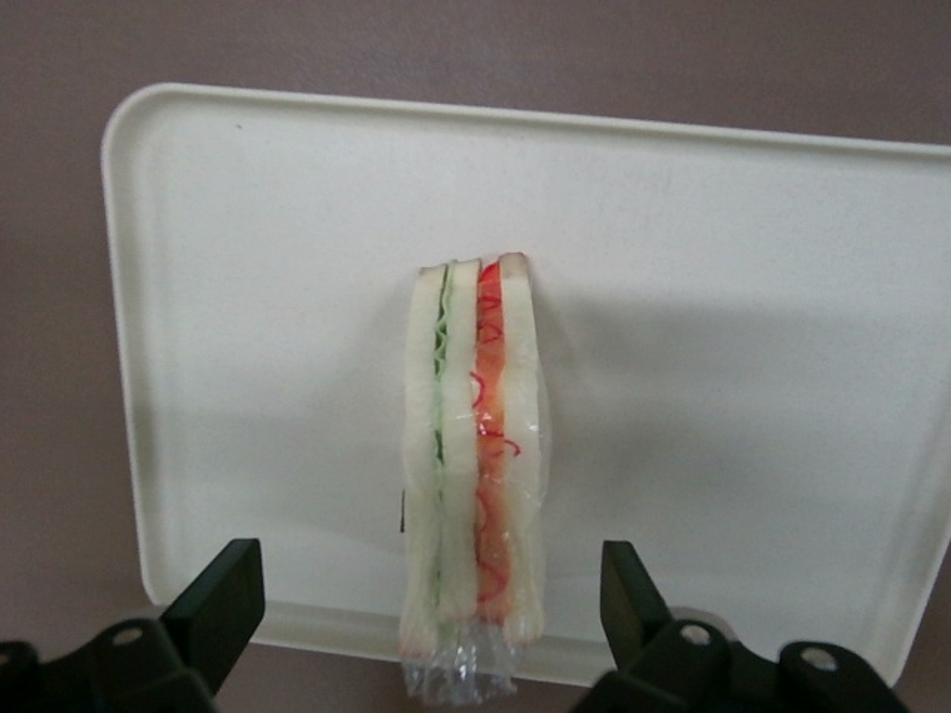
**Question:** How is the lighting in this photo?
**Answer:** The lighting is rather dim and soft, with faint shadows.

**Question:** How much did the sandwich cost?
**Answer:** The photo can't tell me that.

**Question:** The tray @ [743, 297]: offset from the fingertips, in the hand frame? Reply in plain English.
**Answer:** Move the gripper 124 mm to the right, 66 mm up and 89 mm forward.

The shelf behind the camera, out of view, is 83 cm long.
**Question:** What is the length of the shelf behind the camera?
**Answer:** 83 cm

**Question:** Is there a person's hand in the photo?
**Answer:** No, there is no hand in view.

